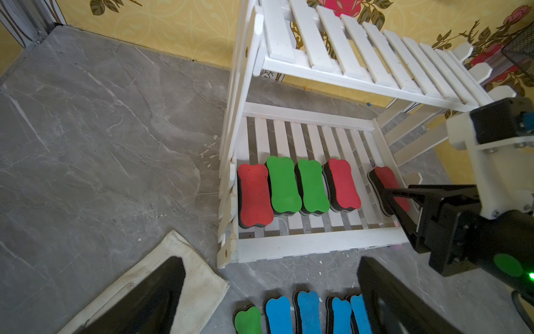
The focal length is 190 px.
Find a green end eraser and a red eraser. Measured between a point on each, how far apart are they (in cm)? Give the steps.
Green end eraser: pixel (286, 201), depth ≈ 22.0 cm
Red eraser: pixel (256, 213), depth ≈ 20.3 cm
Gap across the image ≈ 3.5 cm
Depth gap = 22.0 - 20.3 = 1.7 cm
Distance = √(gap across the image² + depth gap²) = √(3.5² + 1.7²) = 3.9 cm
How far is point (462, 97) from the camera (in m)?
0.199
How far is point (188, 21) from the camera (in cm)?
45.2
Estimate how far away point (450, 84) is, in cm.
20.9
